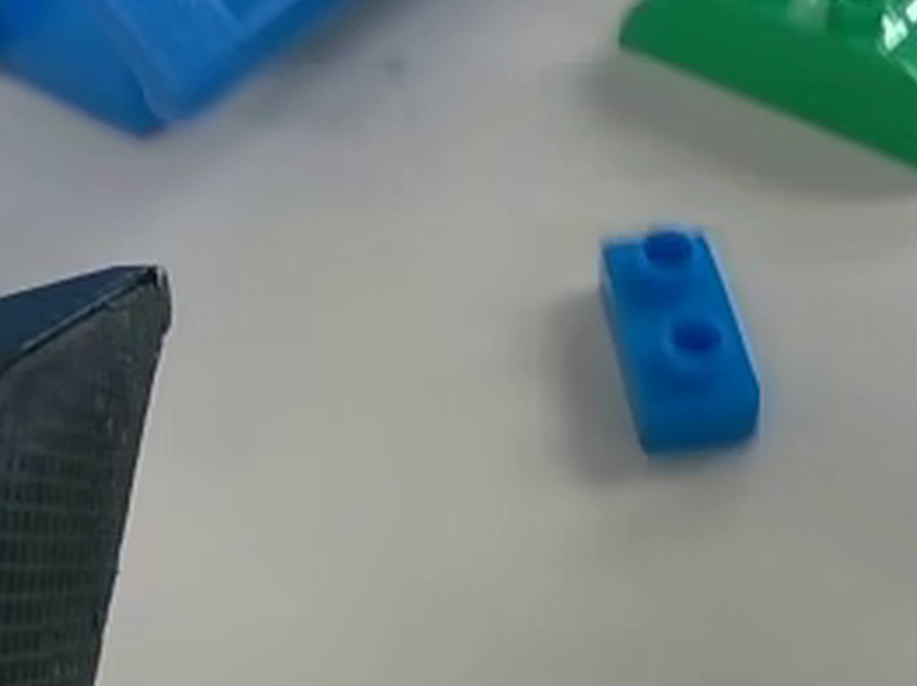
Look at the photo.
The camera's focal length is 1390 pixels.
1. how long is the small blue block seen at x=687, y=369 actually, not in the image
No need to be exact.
3 centimetres
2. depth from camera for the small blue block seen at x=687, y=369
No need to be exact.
19 centimetres
